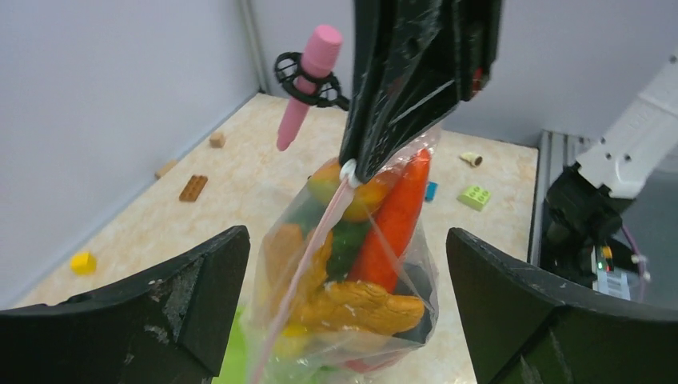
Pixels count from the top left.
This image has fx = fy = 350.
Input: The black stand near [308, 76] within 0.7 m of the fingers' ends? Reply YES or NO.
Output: YES
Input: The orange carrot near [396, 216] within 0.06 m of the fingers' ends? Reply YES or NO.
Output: NO
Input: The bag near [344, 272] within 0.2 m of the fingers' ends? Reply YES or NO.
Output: YES
